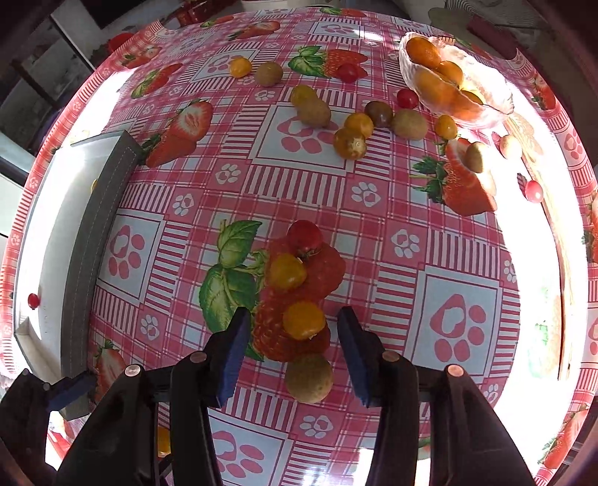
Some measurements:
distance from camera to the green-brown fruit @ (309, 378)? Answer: 10.1 cm
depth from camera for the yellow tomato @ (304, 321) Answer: 11.1 cm
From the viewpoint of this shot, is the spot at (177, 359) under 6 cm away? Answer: no
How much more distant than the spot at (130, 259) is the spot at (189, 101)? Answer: 3.5 cm
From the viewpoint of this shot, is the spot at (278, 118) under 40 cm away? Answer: yes
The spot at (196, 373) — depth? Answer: 6.6 cm
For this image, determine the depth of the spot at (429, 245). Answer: 12.7 cm
